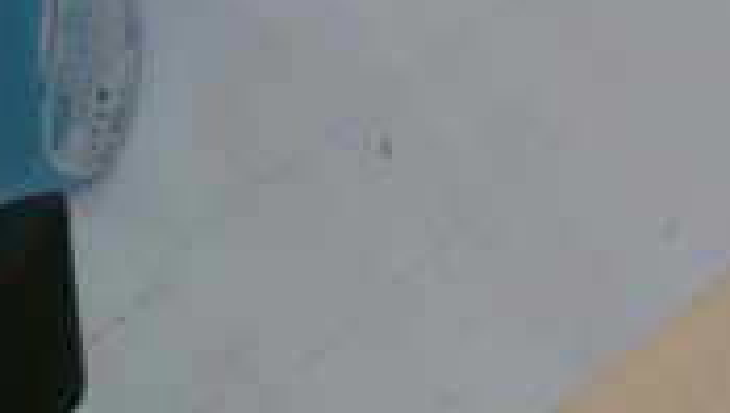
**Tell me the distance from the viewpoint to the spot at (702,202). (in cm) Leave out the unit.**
31.9

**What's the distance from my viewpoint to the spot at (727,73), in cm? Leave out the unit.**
31.8

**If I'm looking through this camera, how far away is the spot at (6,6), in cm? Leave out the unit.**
19.0

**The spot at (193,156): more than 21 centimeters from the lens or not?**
Yes.

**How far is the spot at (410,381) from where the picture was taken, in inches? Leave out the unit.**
12.4

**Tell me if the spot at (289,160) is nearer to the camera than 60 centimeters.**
Yes.

